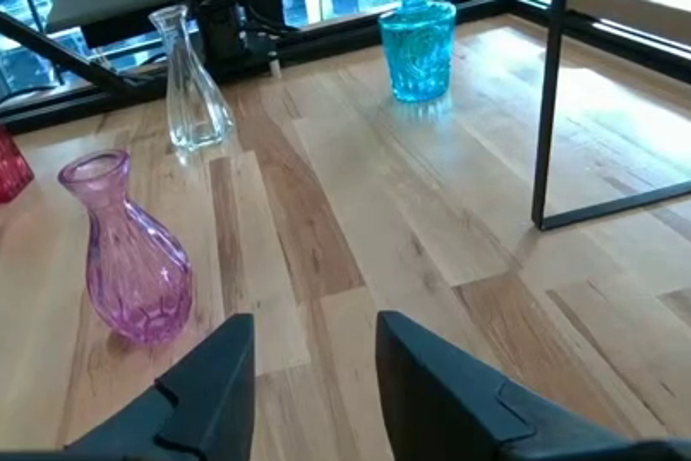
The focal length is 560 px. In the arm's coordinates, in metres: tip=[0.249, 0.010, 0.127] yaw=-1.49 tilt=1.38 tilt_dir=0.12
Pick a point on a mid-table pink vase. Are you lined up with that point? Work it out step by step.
Mid-table pink vase: at (131, 249)
Spot straight below the gripper: below the image
Gap right in the image: about -0.100 m
Gap up in the image: about 0.172 m
Image right, in the arm's axes = (cos(yaw), sin(yaw)) = (cos(-1.49), sin(-1.49)) = (0.081, -0.997)
Image up, in the arm's axes = (-sin(yaw), cos(yaw)) = (0.997, 0.081)
Move = gap right * image right + gap up * image up = -0.100 * (0.081, -0.997) + 0.172 * (0.997, 0.081) = (0.163, 0.114) m
Target = tip + move = (0.249, 0.010) + (0.163, 0.114) = (0.412, 0.124) m
Length of the move = sqrt(0.163^2 + 0.114^2) = 0.199 m
Lined up (within 0.02 m)? 0.199 >= 0.02, so no
